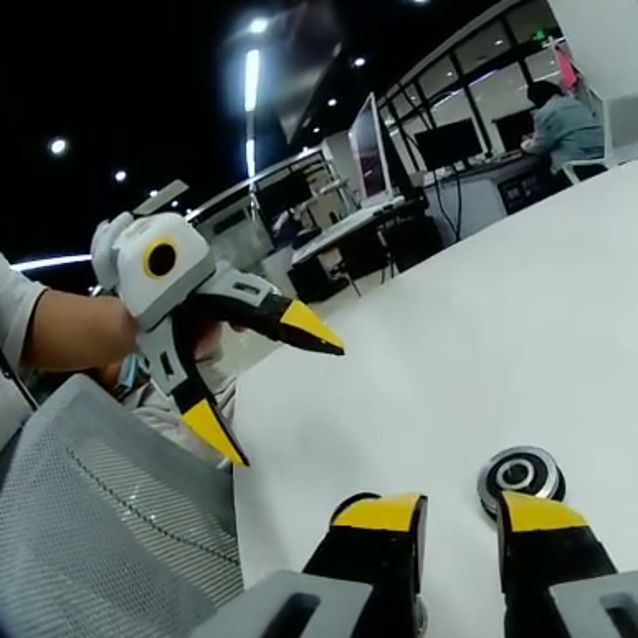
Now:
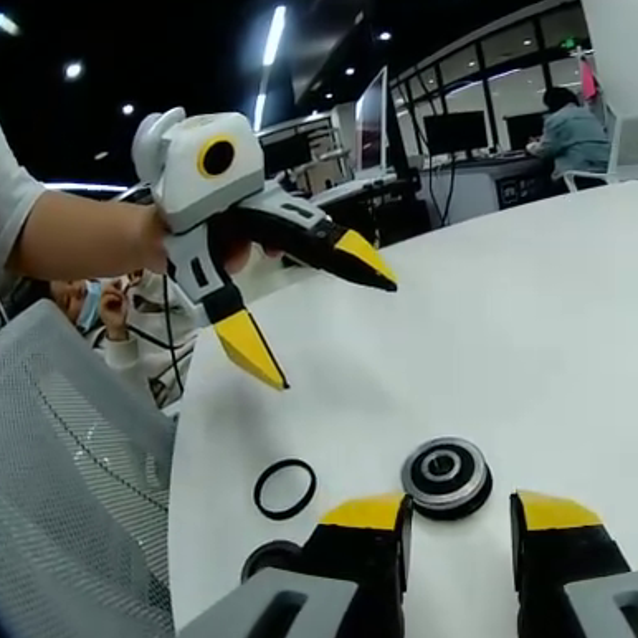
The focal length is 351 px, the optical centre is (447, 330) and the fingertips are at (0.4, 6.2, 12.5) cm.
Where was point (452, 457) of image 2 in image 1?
[525, 465]
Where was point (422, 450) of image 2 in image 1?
[495, 461]
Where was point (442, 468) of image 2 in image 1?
[516, 477]
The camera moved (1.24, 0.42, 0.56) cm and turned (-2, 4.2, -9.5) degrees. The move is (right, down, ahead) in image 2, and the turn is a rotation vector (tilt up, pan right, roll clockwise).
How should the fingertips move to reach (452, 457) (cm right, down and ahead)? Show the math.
Match in image 1: (525, 465)
Lens distortion: too large to triangulate
Estimated depth ~ 16.1 cm
Right of the camera ~ 0.2 cm
Down from the camera ~ 6.1 cm
From the fingertips = (right, down, depth) - fingertips = (0.2, 6.1, 16.1) - (0.4, 6.2, 12.5) = (-0.2, -0.1, 3.6) cm
Would closing now pinch that exact spot? no
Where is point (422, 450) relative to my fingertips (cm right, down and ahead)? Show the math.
Match in image 1: (495, 461)
Lens distortion: too large to triangulate
Estimated depth ~ 17.1 cm
Right of the camera ~ -1.3 cm
Down from the camera ~ 6.1 cm
From the fingertips = (right, down, depth) - fingertips = (-1.3, 6.1, 17.1) - (0.4, 6.2, 12.5) = (-1.7, -0.1, 4.6) cm
Would closing now pinch that exact spot? no
